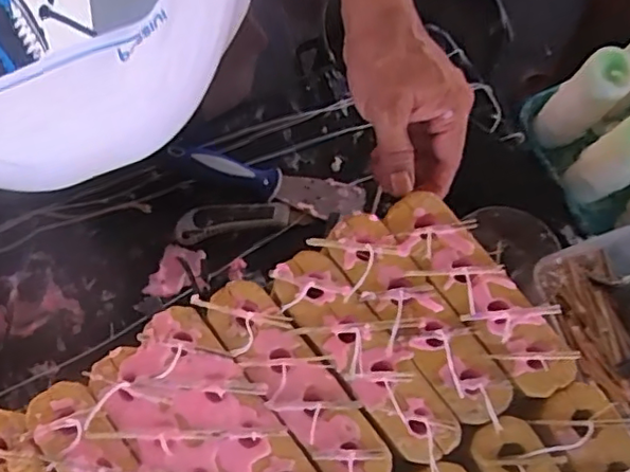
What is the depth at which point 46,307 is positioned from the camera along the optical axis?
597mm

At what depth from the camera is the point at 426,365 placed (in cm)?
42.4

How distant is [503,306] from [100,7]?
1.019 ft

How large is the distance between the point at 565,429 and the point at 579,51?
4.920 feet

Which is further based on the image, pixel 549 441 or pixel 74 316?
pixel 74 316

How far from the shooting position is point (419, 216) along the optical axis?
45.9 centimetres

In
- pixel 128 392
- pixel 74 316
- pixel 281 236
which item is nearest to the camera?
pixel 128 392

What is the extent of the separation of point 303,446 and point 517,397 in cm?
14.8

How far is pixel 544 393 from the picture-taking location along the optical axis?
432 mm

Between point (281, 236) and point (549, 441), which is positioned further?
point (281, 236)

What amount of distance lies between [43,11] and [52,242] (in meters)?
0.368

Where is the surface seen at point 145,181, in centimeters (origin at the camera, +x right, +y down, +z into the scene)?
(-18.0, -5.6, 66.2)

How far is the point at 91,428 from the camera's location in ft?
1.240

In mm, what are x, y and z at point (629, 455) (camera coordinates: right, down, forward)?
(198, 142, 416)

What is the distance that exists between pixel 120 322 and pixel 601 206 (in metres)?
0.553

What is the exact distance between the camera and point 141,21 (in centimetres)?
33.0

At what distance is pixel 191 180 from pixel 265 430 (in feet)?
1.114

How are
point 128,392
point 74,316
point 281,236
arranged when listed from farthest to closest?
point 281,236 → point 74,316 → point 128,392

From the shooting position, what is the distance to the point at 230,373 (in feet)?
1.332

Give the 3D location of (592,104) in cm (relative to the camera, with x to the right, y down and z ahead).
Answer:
(28.7, -13.3, 73.3)

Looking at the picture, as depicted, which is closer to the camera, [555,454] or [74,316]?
[555,454]

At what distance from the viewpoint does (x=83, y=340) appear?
23.37 inches

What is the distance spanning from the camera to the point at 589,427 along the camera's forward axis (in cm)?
42.0
